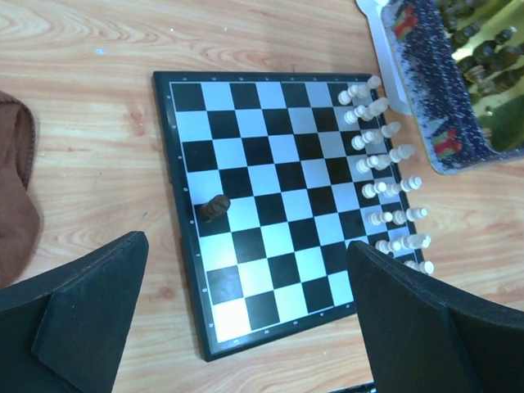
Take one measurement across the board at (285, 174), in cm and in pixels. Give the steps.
True size ~ 27.8 cm
Edge pixels: (267, 73), (314, 326)
Size in pixels = sqrt((314 - 267)**2 + (326 - 73)**2) = 257 px
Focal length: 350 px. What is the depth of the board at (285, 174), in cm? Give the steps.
Depth = focal length * true size / size in pixels = 350 * 27.8 / 257 = 37.9 cm
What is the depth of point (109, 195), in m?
0.324
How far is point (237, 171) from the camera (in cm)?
35.9
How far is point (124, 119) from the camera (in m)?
0.345
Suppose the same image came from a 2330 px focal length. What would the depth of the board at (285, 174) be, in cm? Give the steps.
Depth = focal length * true size / size in pixels = 2330 * 27.8 / 257 = 252.0 cm
